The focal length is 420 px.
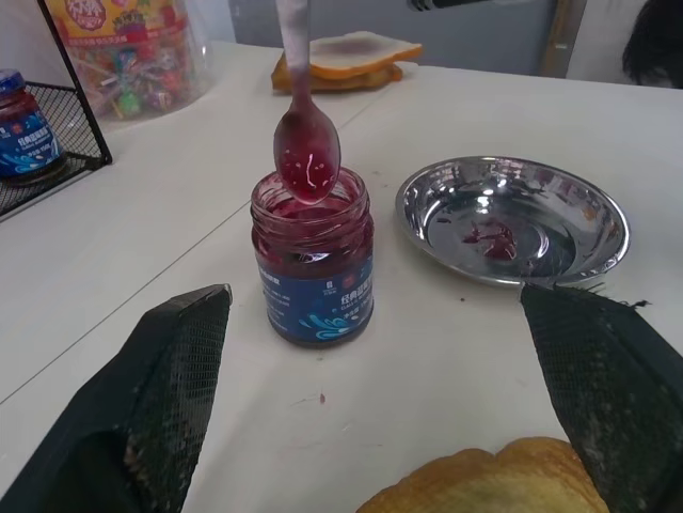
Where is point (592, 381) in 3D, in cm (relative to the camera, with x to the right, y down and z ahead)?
(4.5, 2.2, 7.4)

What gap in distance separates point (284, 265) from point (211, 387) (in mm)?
98

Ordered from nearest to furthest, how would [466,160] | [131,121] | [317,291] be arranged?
[317,291] → [466,160] → [131,121]

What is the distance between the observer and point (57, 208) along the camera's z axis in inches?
13.23

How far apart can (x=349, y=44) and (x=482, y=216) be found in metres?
0.350

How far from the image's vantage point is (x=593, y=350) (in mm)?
74

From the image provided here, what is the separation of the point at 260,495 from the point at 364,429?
5.0cm

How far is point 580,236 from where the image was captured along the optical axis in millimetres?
265

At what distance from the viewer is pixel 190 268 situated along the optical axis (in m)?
0.272

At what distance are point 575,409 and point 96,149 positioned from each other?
1.480 ft

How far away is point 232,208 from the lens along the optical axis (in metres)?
0.323

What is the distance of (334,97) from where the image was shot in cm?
50.0

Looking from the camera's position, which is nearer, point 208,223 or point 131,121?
point 208,223

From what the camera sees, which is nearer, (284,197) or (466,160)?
(284,197)

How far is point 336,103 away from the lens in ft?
1.603

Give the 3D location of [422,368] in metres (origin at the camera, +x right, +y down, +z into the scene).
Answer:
(0.040, 0.055, 0.208)

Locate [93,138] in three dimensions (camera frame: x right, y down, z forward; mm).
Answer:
(-248, -120, 418)

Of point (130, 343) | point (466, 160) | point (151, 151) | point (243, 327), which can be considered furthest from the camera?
point (151, 151)

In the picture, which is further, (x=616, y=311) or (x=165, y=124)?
(x=165, y=124)

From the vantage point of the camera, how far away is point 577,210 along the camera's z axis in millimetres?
273

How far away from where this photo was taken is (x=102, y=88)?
448 millimetres

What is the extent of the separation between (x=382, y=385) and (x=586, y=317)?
0.138 metres

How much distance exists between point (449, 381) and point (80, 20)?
463 millimetres
